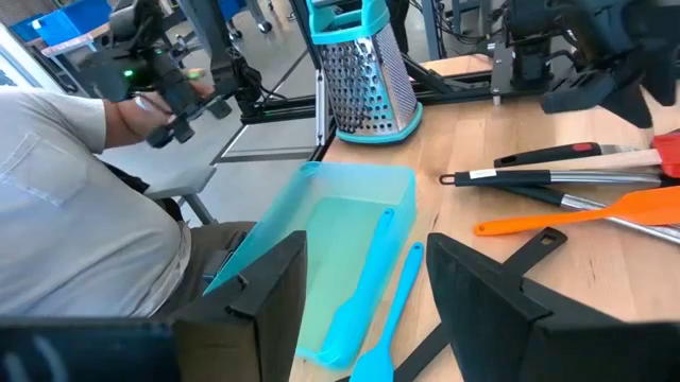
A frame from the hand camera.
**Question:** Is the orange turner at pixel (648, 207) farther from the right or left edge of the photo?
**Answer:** left

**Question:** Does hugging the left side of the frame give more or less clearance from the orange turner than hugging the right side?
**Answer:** more

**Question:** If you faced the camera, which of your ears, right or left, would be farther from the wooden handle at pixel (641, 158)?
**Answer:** right

